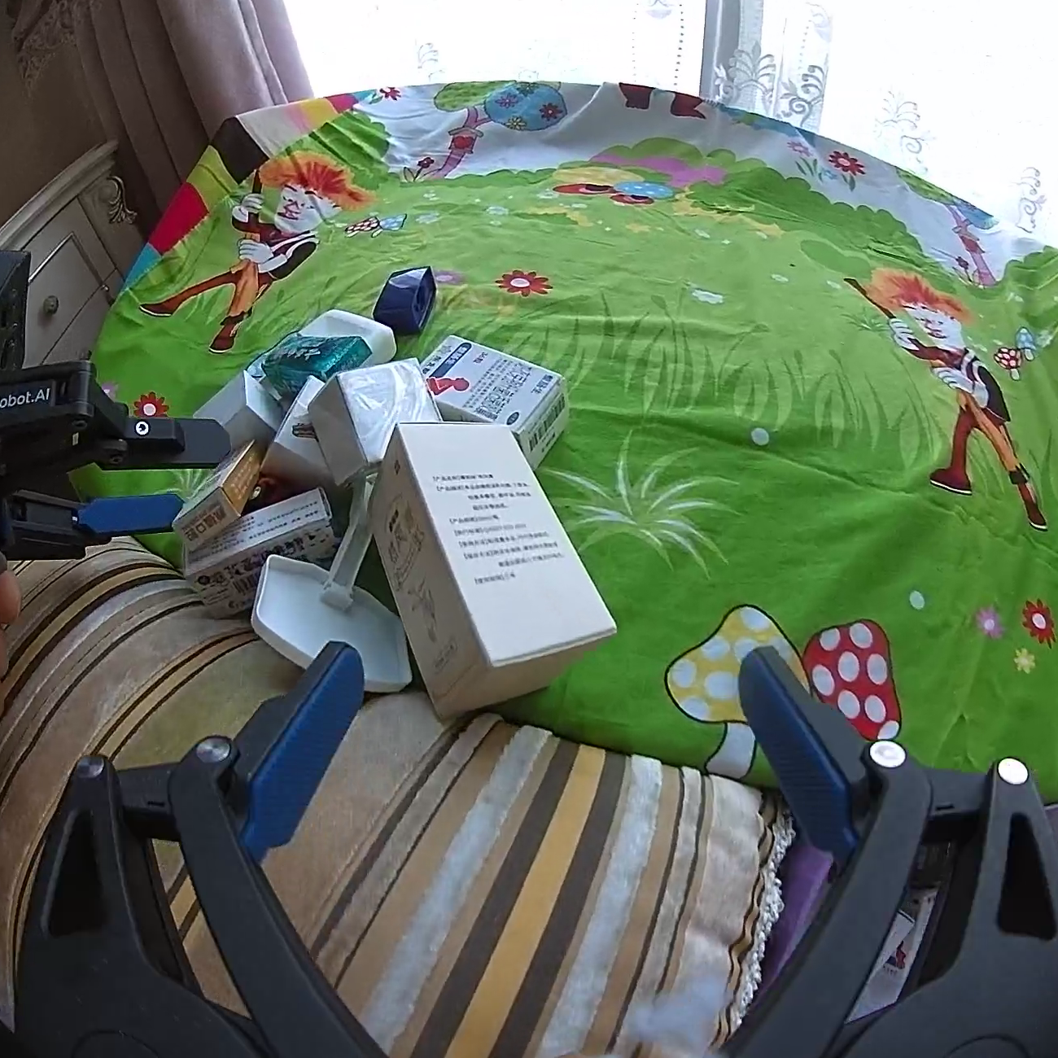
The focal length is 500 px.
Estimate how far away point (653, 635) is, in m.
0.20
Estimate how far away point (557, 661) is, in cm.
15.7
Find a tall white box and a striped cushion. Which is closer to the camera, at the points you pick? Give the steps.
Tall white box: at (496, 601), depth ≈ 14.4 cm
Striped cushion: at (492, 887), depth ≈ 10.8 cm
Comparison: 10.8 < 14.4
Closer to the camera: striped cushion
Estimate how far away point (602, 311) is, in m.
0.30
